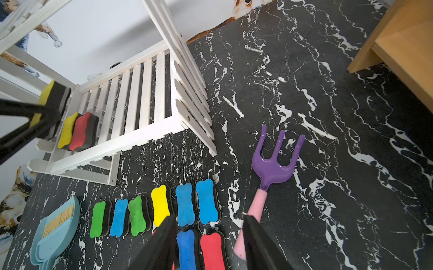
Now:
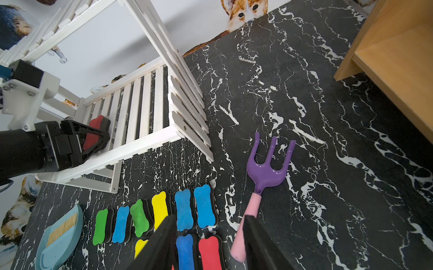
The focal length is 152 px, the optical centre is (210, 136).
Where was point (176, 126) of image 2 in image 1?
[179, 115]
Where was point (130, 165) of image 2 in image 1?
[129, 157]
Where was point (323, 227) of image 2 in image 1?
[332, 227]
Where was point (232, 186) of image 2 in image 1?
[236, 181]
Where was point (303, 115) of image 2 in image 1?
[313, 109]
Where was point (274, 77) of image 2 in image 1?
[282, 67]
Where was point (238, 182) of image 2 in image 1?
[243, 177]
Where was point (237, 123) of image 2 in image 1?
[242, 116]
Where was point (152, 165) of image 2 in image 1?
[152, 157]
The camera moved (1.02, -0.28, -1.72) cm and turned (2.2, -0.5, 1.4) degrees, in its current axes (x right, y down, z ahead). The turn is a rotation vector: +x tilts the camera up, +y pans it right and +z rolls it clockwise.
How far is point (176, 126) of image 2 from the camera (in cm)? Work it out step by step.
Match in image 1: (179, 115)
Lens distortion: small
Without the rotation = (179, 115) rotated by (-2.2, 0.5, -1.4) degrees = (180, 122)
Shift in x = 180 − 176 = 4 px, too small to triangulate
Estimated depth ≈ 22.2 cm
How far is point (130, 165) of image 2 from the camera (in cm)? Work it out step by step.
Match in image 1: (129, 157)
Lens distortion: small
Without the rotation = (129, 157) rotated by (-2.2, 0.5, -1.4) degrees = (131, 165)
Shift in x = 131 − 130 = 1 px, too small to triangulate
Estimated depth ≈ 44.0 cm
